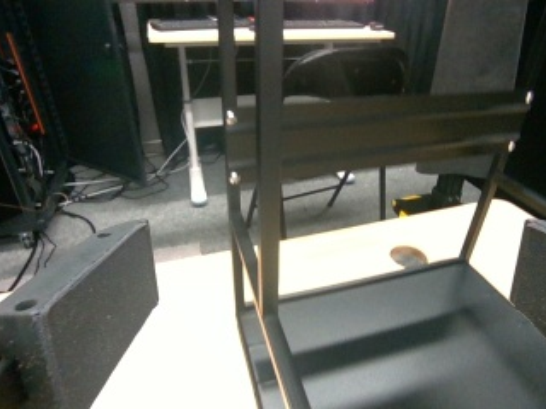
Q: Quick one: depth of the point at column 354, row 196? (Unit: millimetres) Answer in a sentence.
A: The range from the camera to the point at column 354, row 196 is 1965 millimetres.
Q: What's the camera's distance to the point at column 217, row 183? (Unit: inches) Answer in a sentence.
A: Seen from the camera, the point at column 217, row 183 lies at a depth of 79.0 inches.
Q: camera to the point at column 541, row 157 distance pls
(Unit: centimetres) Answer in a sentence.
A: Along the camera's viewing axis, the point at column 541, row 157 is 126.4 centimetres out.
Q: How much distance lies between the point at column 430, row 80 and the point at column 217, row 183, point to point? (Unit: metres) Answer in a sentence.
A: The distance separating the point at column 430, row 80 and the point at column 217, row 183 is roughly 1.566 metres.
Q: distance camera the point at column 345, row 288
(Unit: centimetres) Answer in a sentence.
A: The point at column 345, row 288 lies at roughly 32.4 centimetres from the camera.
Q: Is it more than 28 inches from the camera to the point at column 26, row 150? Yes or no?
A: yes
